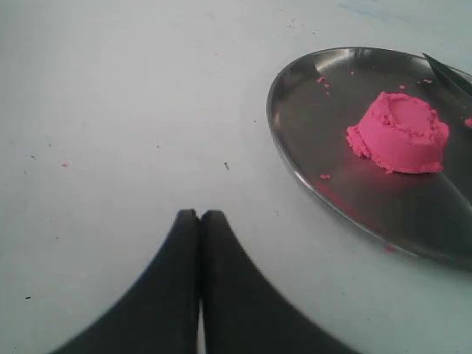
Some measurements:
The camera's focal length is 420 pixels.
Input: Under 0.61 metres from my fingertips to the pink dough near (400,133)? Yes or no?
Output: yes
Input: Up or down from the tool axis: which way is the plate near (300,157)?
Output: down
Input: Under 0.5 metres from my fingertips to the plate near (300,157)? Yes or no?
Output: yes
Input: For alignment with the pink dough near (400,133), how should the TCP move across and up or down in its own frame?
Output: 0.148 metres right / 0.041 metres down
